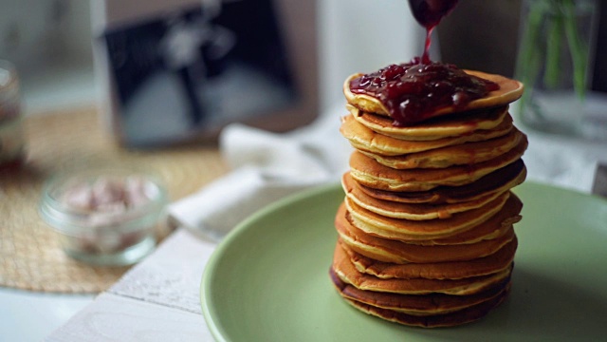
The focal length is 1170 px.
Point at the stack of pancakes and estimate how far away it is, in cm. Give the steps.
Location: (431, 210)
Opposite edges: (400, 322), (467, 71)
Size in the image = sqrt((467 - 400)^2 + (322 - 71)^2) = 260 px
True size: about 14.5 cm
Depth = focal length * true size / size in the image = 1170 * 14.5 / 260 = 65.2 cm
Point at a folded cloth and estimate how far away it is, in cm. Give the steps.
Location: (264, 173)
Opposite edges: (174, 220), (343, 114)
Size in the image = sqrt((343 - 174)^2 + (220 - 114)^2) = 199 px
True size: about 16.0 cm
Depth = focal length * true size / size in the image = 1170 * 16.0 / 199 = 94.1 cm
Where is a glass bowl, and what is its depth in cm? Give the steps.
Location: (105, 214)
Opposite edges: (40, 208), (165, 218)
Size in the image = sqrt((165 - 40)^2 + (218 - 208)^2) = 125 px
True size: about 9.0 cm
Depth = focal length * true size / size in the image = 1170 * 9.0 / 125 = 84.2 cm
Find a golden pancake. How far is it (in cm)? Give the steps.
Location: (462, 237)
Opposite edges: (335, 222), (519, 220)
Size in the image = sqrt((519 - 335)^2 + (222 - 220)^2) = 184 px
True size: about 10.4 cm
Depth = focal length * true size / size in the image = 1170 * 10.4 / 184 = 66.1 cm
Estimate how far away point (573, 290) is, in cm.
69.4
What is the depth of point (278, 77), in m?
1.083
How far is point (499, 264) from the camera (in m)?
0.664
